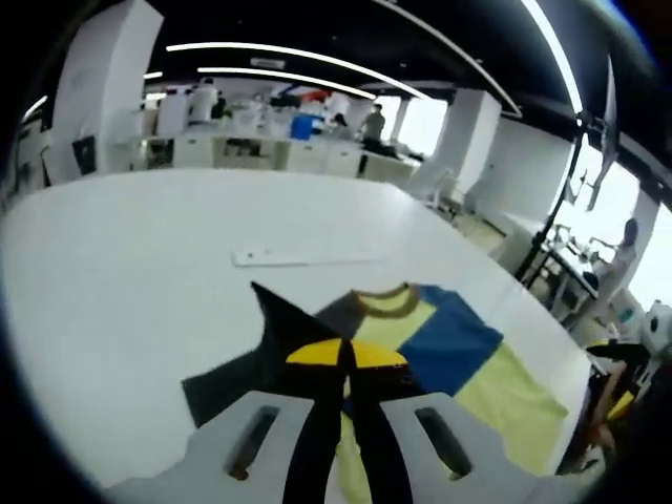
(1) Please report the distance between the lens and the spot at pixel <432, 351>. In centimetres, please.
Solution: Around 28.0 cm
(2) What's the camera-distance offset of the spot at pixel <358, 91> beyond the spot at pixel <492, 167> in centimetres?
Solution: Around 164.8 cm
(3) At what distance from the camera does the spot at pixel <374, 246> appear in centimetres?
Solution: Around 51.8 cm
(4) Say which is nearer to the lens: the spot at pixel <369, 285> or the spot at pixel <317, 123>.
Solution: The spot at pixel <369, 285>
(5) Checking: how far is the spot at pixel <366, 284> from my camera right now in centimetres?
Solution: Around 39.8 cm
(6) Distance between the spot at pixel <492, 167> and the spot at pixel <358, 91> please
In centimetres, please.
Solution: Around 420.2 cm
